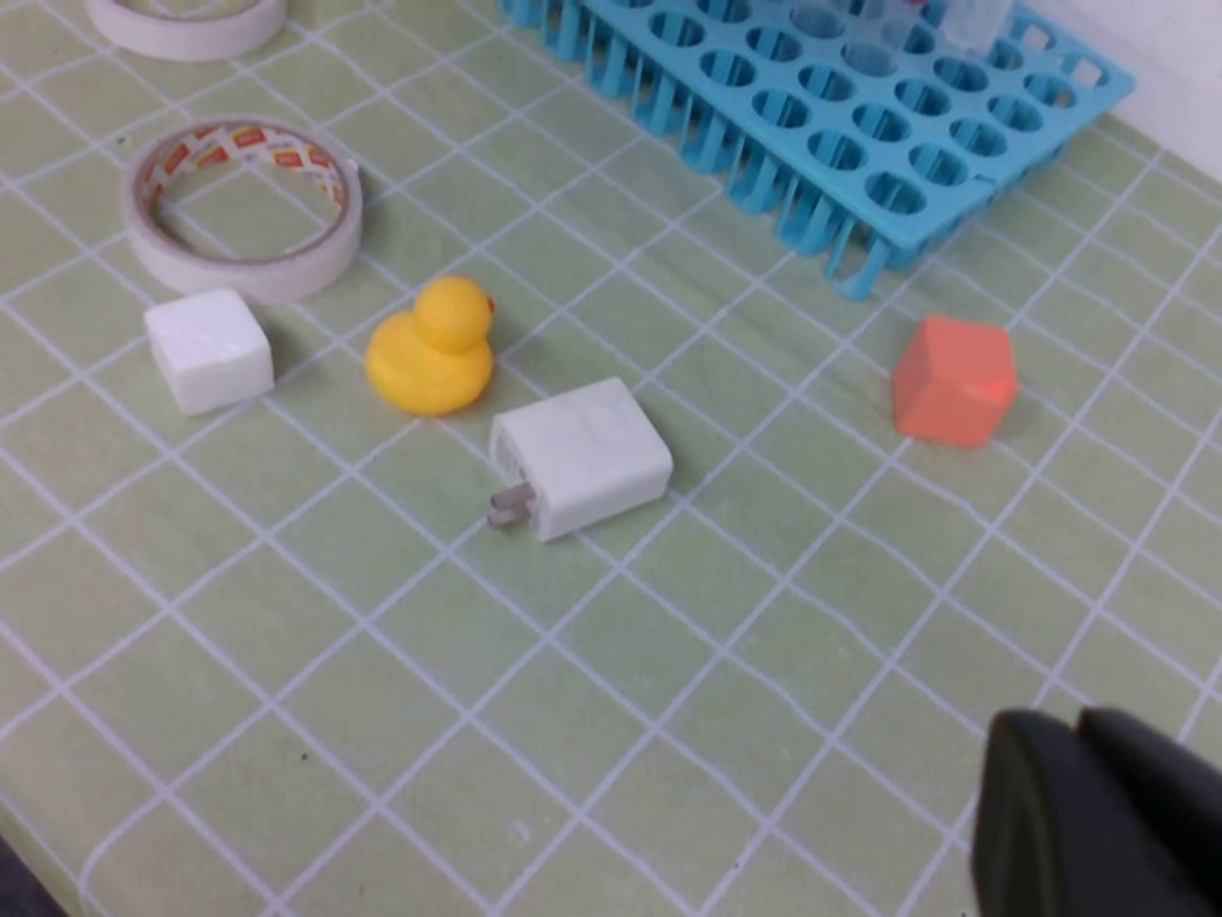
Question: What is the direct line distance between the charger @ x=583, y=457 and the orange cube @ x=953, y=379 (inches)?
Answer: approx. 6.2 in

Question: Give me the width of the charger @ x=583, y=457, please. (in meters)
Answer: approx. 0.057 m

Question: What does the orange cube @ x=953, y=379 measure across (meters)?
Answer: approx. 0.050 m

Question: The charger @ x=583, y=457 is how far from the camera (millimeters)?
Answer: approx. 415 mm

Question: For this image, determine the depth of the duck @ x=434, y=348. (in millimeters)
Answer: approx. 436 mm

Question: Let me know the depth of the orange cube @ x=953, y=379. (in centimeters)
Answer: approx. 46.2 cm

